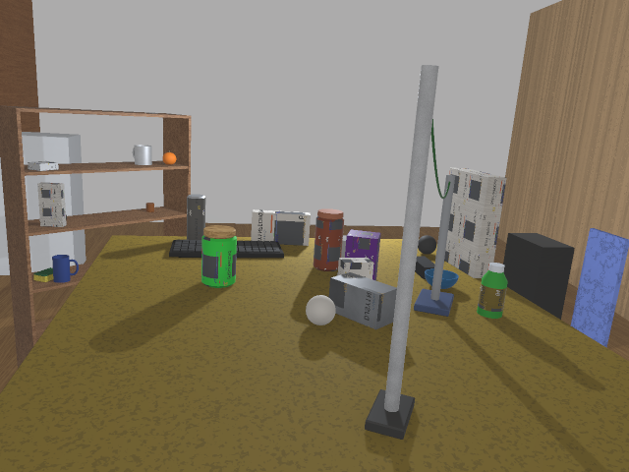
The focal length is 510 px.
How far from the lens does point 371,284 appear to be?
100.1 centimetres

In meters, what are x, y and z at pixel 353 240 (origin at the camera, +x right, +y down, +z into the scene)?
(0.090, 0.010, 1.178)

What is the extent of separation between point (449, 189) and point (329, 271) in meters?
0.394

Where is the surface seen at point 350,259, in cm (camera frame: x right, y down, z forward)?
(7.7, 5.0, 109.6)

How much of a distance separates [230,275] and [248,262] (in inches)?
7.95

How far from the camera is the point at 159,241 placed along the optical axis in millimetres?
1469

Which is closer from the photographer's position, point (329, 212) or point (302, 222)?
point (329, 212)

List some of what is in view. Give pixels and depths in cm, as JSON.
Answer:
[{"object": "bowl", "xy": [445, 275], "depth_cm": 125.9}, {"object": "ball", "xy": [427, 244], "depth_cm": 149.0}, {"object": "bottle", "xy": [492, 292], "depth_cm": 104.5}, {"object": "box", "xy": [363, 300], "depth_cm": 97.4}]

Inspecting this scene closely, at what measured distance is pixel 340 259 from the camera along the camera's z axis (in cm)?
109.3

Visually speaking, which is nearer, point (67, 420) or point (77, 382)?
point (67, 420)

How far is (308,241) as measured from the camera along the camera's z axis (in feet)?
4.999

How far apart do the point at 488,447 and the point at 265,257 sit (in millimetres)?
841

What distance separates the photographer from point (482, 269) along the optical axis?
1317 mm

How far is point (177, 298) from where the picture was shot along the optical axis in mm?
1052

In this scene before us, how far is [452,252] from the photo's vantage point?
1420mm

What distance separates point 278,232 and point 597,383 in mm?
927

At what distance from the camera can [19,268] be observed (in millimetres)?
2197

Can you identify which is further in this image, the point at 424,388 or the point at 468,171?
the point at 468,171
